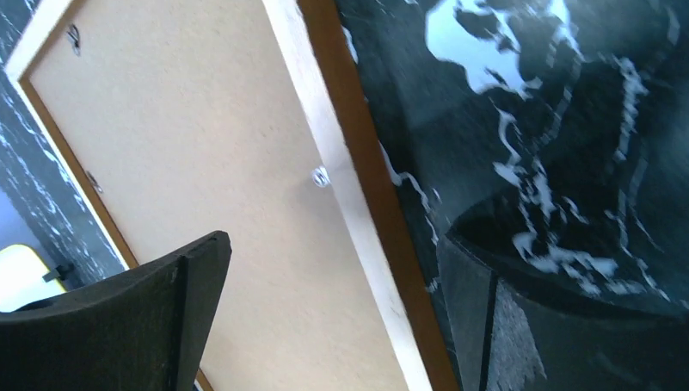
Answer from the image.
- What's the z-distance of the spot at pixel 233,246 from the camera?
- approx. 25.6 cm
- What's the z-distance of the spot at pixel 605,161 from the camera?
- approx. 10.7 cm
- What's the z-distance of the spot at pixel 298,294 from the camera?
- approx. 23.3 cm
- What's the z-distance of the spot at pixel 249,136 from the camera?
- approx. 19.1 cm
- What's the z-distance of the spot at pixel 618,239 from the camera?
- approx. 11.4 cm
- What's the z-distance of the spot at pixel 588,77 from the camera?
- approx. 10.0 cm
